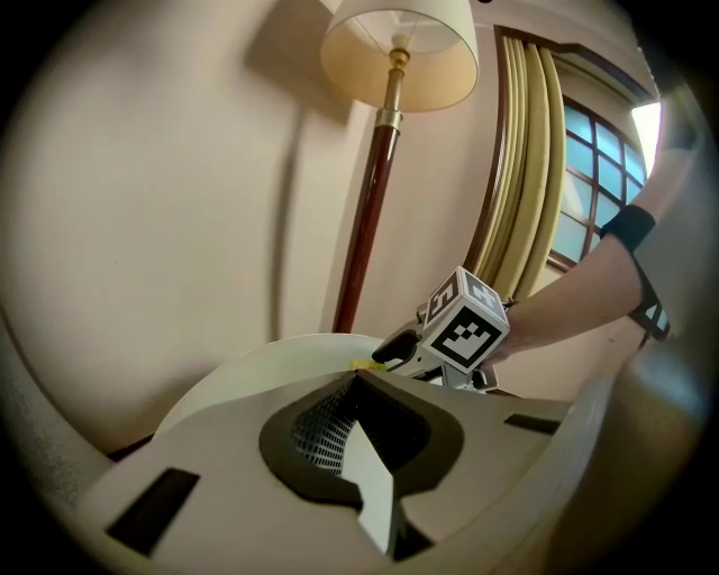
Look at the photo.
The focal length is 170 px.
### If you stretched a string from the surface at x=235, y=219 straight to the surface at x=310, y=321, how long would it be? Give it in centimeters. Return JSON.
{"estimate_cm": 67.4}

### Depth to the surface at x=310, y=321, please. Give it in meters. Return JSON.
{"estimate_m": 0.928}

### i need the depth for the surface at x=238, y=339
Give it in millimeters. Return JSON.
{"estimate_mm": 521}

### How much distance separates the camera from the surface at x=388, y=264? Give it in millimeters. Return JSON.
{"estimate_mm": 738}

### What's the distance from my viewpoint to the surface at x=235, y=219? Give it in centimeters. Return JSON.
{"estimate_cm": 37.6}

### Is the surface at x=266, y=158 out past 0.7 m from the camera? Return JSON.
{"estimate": false}

